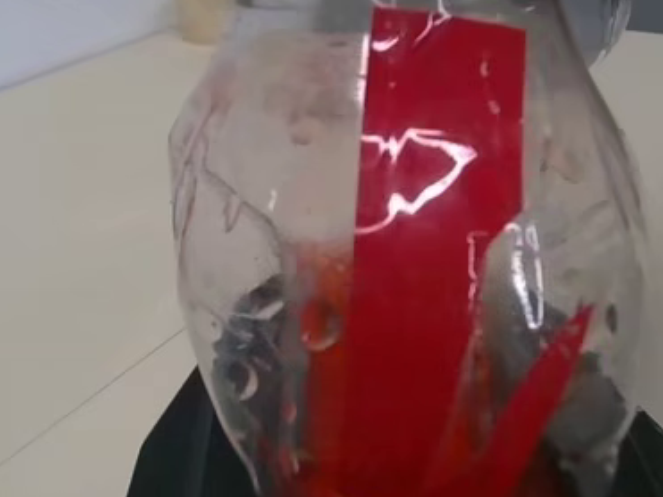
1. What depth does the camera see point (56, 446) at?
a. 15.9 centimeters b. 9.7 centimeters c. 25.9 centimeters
c.
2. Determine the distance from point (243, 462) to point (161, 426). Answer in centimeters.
1.0 centimeters
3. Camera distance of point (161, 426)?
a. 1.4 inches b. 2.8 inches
b.
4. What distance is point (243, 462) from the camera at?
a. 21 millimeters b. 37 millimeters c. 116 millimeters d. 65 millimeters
d.
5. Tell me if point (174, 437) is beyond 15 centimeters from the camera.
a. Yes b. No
b.
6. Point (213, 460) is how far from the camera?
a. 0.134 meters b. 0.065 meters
b.
